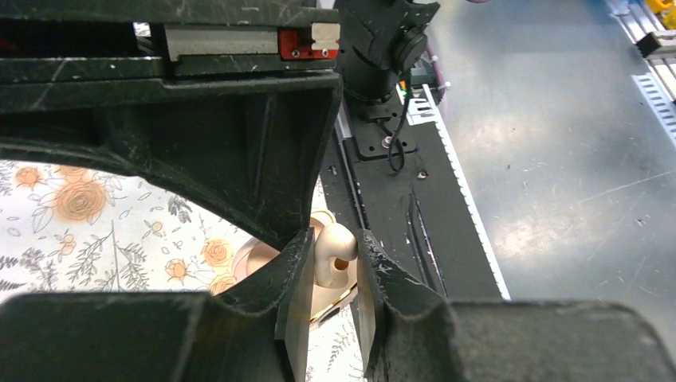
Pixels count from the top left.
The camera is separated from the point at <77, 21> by 67 mm.
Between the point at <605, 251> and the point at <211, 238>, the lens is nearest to the point at <211, 238>.
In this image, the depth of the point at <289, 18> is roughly 86 mm.
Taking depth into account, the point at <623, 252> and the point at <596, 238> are 35 mm apart.
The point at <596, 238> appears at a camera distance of 400 mm.
